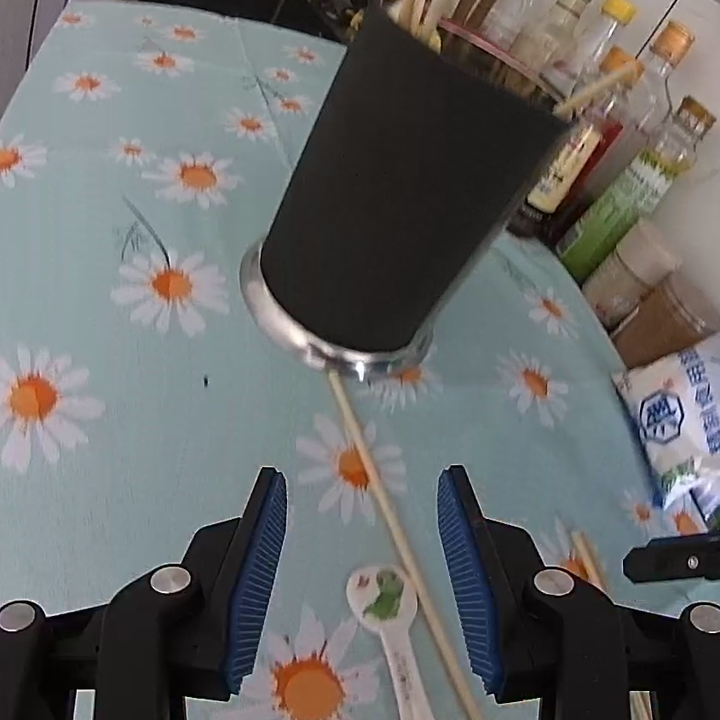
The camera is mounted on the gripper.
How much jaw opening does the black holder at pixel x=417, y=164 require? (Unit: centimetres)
9.4 cm

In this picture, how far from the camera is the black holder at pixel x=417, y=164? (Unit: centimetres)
19.7 cm

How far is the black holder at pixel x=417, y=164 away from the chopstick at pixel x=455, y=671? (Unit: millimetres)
209 mm

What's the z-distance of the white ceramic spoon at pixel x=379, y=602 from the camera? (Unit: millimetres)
199 mm

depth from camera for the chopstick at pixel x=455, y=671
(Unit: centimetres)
19.1 cm

